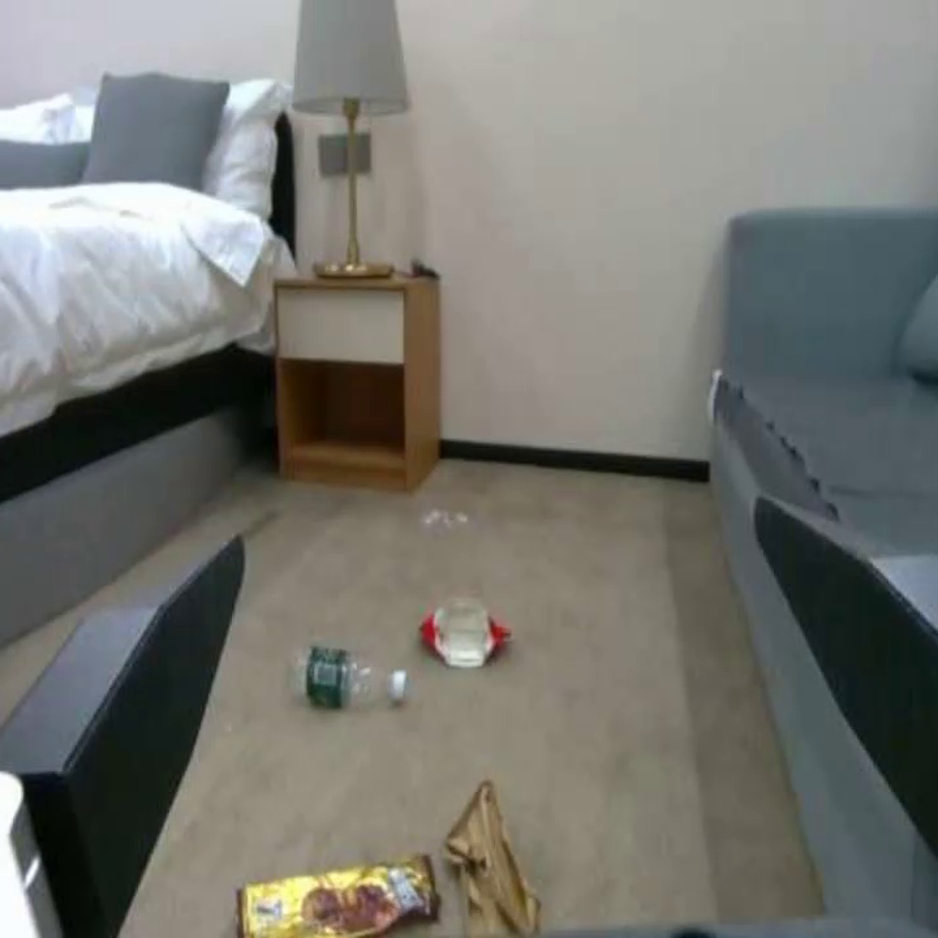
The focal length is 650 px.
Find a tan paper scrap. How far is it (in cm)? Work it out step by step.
Location: (491, 852)
Edge pixels: (455, 879), (513, 856)
Apparent size = √((513 − 455)² + (879 − 856)²) = 62 px
Physical size ≈ 6.8 cm
Depth = focal length × physical size / apparent size = 650 × 6.8 / 62 = 71.3 cm
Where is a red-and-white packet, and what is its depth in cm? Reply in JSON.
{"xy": [468, 639], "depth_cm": 107.6}
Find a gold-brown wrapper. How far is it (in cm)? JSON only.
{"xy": [339, 898], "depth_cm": 66.7}
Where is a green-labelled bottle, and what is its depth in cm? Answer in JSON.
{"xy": [343, 680], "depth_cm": 95.4}
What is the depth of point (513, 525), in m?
1.598
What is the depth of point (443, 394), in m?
2.050
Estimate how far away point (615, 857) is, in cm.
73.5
